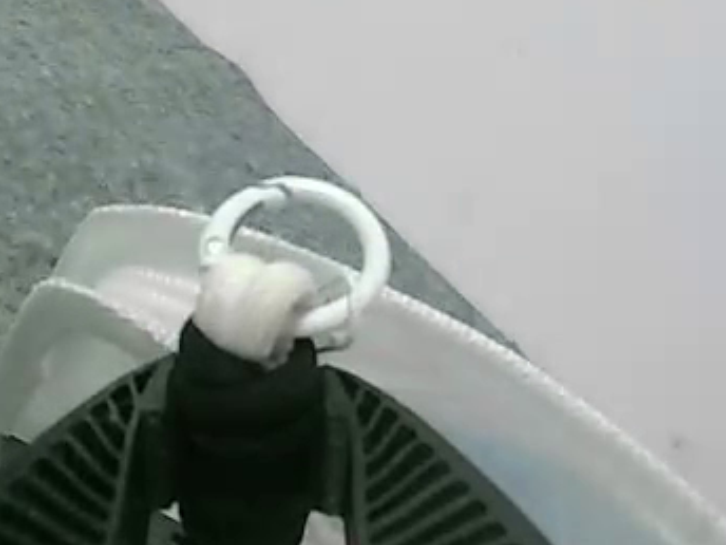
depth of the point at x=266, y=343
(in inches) 4.8
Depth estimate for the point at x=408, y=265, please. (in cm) 53.0
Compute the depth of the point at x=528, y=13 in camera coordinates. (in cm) 49.2
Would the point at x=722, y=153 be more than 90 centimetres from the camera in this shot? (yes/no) no
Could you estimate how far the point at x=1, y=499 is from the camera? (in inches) 3.9
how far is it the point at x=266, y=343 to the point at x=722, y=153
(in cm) 39.1
